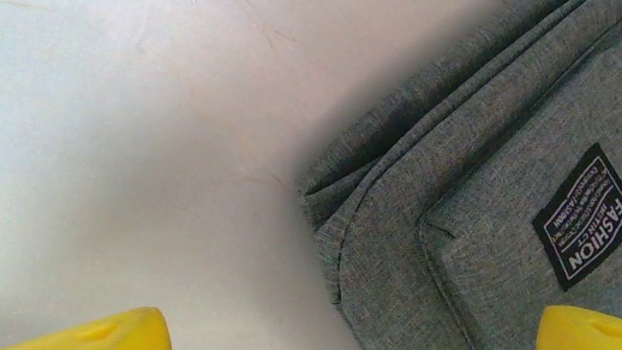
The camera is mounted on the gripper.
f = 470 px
[request] Is the gripper currently to the right of the black label, so that it must move left? Yes or no?
[reply] No
[request] How far ahead of the fingertips is the black label, measured along the gripper's pointing direction? In cm, please. A rough figure will do. Tell me briefly.
[reply] Close to 8 cm.
